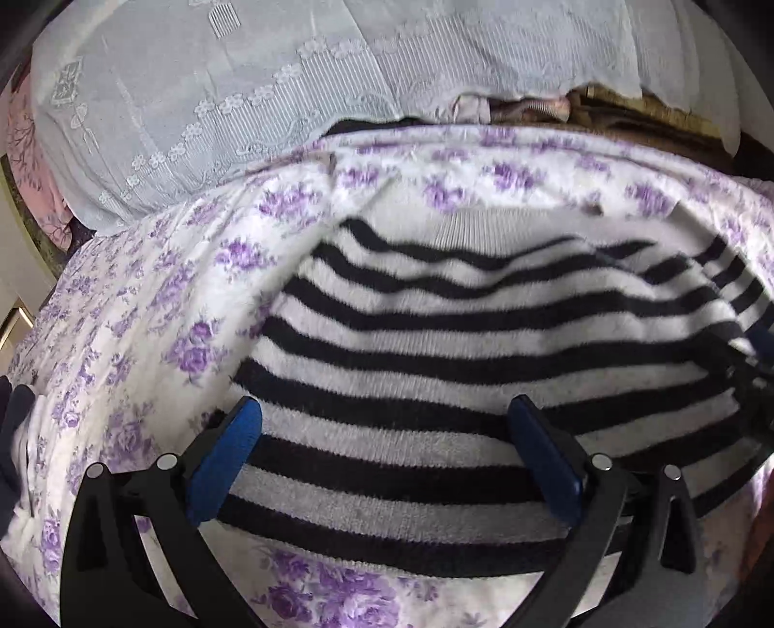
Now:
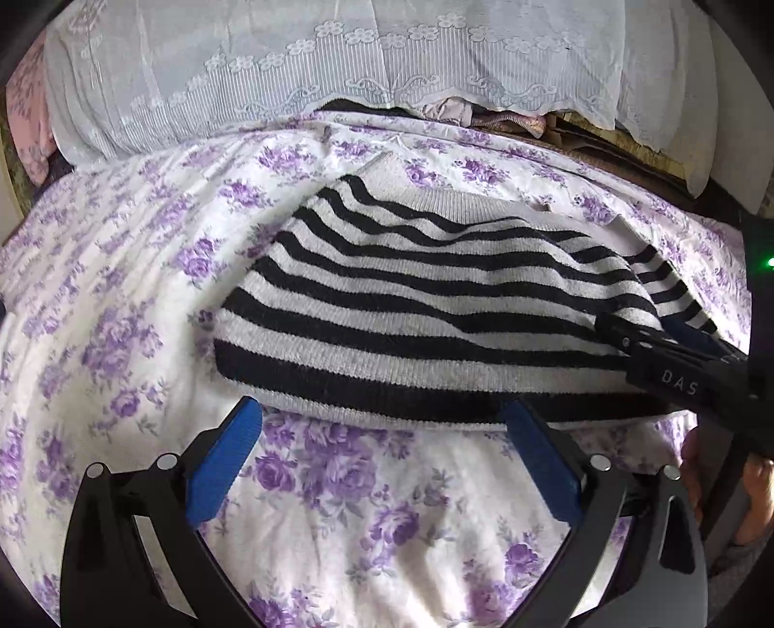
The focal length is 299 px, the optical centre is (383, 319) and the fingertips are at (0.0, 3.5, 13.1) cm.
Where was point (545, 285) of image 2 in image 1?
[619, 342]
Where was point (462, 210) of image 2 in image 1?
[500, 237]
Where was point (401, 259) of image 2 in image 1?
[427, 330]
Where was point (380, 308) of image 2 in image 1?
[399, 425]
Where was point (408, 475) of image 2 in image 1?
[435, 617]
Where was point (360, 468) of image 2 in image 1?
[381, 607]
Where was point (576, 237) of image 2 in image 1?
[642, 249]
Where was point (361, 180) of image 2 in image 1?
[365, 223]
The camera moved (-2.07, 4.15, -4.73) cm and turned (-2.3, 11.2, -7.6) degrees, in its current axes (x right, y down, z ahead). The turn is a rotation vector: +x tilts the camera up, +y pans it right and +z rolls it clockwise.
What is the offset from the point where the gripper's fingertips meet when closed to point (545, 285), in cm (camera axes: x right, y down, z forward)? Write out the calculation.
Match in image 1: (619, 342)
Lens distortion: too large to triangulate
Estimated depth ≈ 17.8 cm
Right of the camera ≈ 10.9 cm
Down from the camera ≈ -2.2 cm
Offset = (right, down, depth) - fingertips = (10.9, -2.2, 17.8) - (0.0, 3.5, 13.1) = (10.9, -5.7, 4.7) cm
If I closed now, would that point be between the fingertips? no
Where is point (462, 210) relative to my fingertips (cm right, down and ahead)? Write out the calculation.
Match in image 1: (500, 237)
Lens distortion: too large to triangulate
Estimated depth ≈ 25.3 cm
Right of the camera ≈ 7.2 cm
Down from the camera ≈ -9.9 cm
Offset = (right, down, depth) - fingertips = (7.2, -9.9, 25.3) - (0.0, 3.5, 13.1) = (7.2, -13.4, 12.2) cm
If I closed now, would that point be between the fingertips? no
